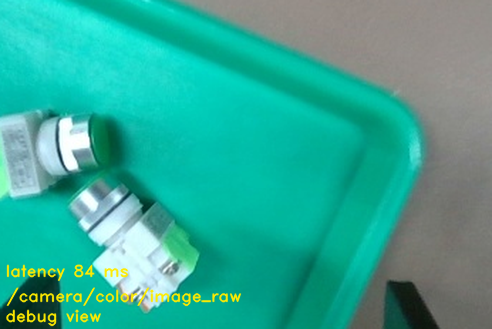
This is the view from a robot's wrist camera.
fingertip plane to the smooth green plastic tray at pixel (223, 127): 117 mm.
